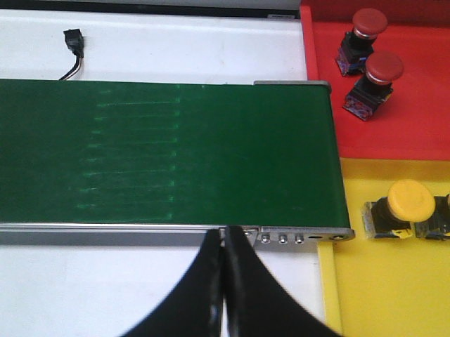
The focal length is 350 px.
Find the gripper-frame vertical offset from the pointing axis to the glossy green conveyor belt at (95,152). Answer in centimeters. Down by 3.3 centimeters.
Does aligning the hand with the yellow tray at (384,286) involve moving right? Yes.
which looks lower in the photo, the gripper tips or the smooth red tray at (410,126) The gripper tips.
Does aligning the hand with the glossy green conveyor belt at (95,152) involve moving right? No.
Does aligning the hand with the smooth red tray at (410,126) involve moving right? Yes.
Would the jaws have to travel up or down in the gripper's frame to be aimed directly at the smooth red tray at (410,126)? Down.
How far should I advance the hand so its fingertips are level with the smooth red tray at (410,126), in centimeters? ~30.1 centimeters.
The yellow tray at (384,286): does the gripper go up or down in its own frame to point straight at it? Down.
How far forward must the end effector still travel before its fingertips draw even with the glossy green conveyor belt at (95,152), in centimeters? ~19.8 centimeters.
